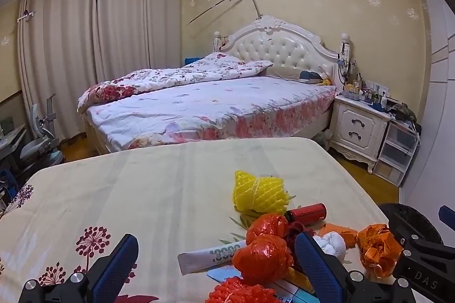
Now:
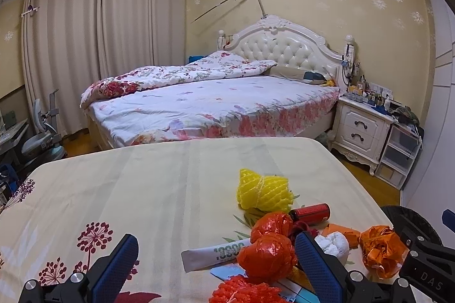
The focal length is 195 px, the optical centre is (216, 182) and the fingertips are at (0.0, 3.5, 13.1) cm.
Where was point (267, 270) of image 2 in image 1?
[262, 271]
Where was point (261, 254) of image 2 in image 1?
[256, 256]
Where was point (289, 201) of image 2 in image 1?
[285, 202]
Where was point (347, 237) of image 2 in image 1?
[344, 236]
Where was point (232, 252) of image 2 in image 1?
[228, 254]
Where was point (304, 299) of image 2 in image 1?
[301, 300]
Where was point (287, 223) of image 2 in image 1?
[282, 224]
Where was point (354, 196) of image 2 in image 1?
[352, 195]
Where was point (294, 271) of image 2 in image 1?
[290, 271]
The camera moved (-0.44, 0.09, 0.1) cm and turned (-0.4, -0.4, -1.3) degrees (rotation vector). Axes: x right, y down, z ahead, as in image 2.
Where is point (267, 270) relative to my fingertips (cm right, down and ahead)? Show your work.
In image 1: (262, 271)
Lens distortion: too large to triangulate
Depth by eye ≈ 13.8 cm
Right of the camera ≈ 4.0 cm
Down from the camera ≈ 6.9 cm
Offset = (right, down, depth) − fingertips = (4.0, 6.9, 13.8) − (0.0, 3.5, 13.1) = (4.0, 3.4, 0.7) cm
If I closed now, would that point be between the fingertips? no
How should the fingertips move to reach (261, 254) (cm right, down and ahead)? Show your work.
In image 1: (256, 256)
Lens distortion: small
Without the rotation = (256, 256) rotated by (0.4, 0.4, 1.3) degrees = (256, 255)
Parallax in x = 256 − 261 = -5 px, too small to triangulate
Depth by eye ≈ 14.0 cm
Right of the camera ≈ 3.5 cm
Down from the camera ≈ 5.6 cm
Offset = (right, down, depth) − fingertips = (3.5, 5.6, 14.0) − (0.0, 3.5, 13.1) = (3.5, 2.1, 0.9) cm
If I closed now, would that point be between the fingertips? no
